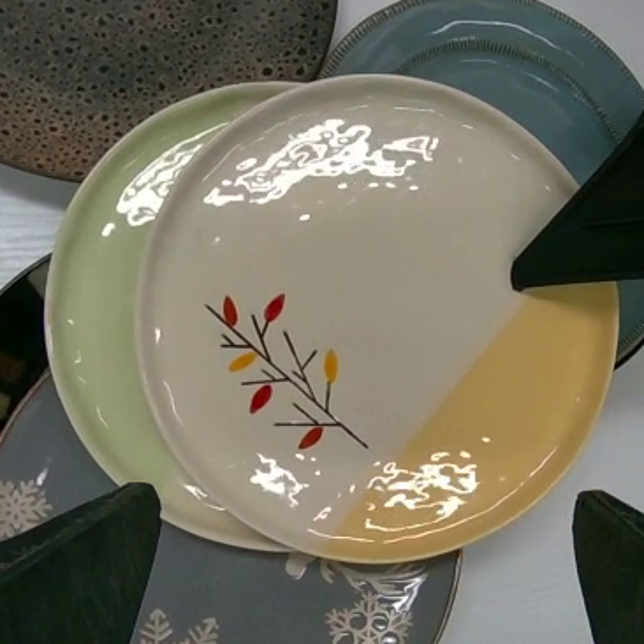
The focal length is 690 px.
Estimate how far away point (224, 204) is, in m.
0.298
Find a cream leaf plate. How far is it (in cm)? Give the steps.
Location: (361, 324)
Endpoints: (283, 93), (462, 544)
Size in pixels = √((462 - 283)² + (544 - 93)²) = 485 px
Physical size ≈ 21.2 cm
Depth = focal length · physical size / size in pixels = 690 · 21.2 / 485 = 30.2 cm
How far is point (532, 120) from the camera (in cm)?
38.7
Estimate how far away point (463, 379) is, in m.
0.314
